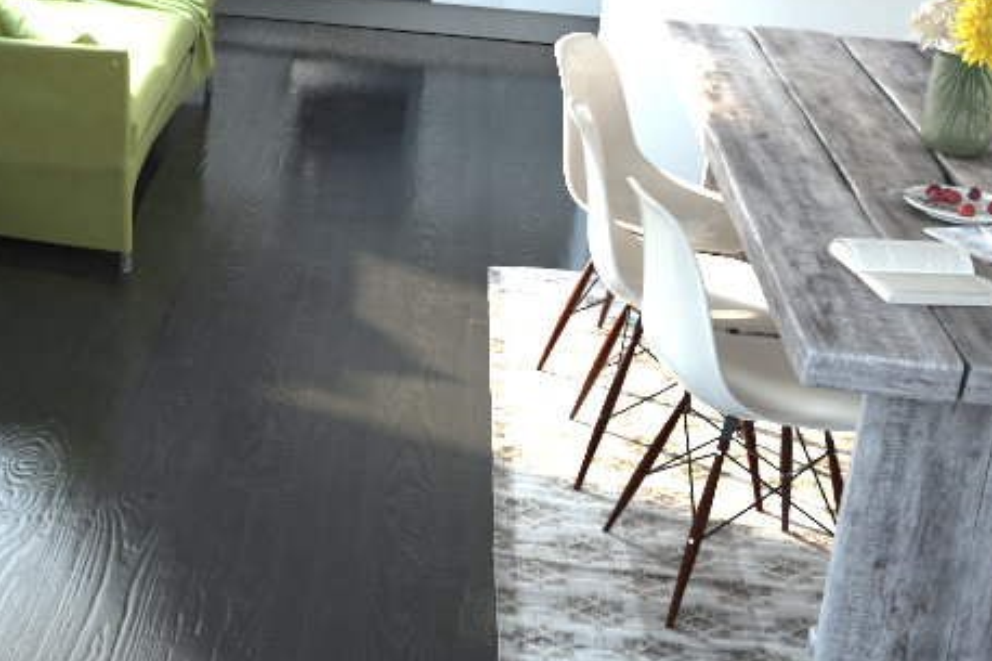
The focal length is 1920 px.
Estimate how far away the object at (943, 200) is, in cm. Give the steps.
Edge pixels: (900, 196), (991, 207)
Actual size ~ 18.2 cm
Apparent size = sqrt((991 - 900)**2 + (207 - 196)**2) = 92 px
Distance from the camera = focal length * actual size / apparent size = 1920 * 18.2 / 92 = 379.8 cm
